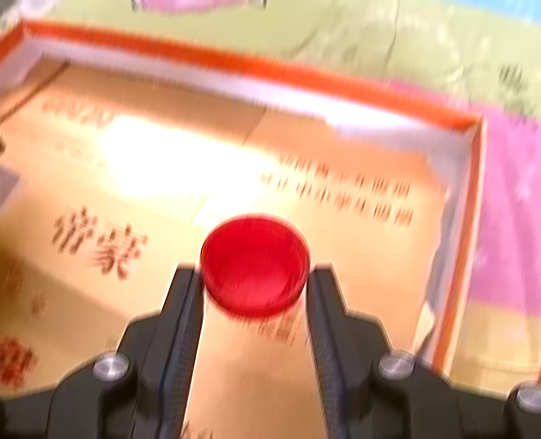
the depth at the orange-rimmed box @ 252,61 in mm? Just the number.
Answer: 223
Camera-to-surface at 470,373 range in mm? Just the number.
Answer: 166
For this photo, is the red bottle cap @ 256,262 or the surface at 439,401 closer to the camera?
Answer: surface at 439,401
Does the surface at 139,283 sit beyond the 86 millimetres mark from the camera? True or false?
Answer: True.
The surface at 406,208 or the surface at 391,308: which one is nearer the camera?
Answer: surface at 391,308
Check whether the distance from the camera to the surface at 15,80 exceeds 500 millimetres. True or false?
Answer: False.
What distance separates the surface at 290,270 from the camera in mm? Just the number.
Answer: 121
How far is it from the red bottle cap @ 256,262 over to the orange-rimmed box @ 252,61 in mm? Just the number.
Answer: 135
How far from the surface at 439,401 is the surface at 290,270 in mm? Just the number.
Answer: 61
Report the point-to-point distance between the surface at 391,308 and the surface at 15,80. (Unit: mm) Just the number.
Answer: 276
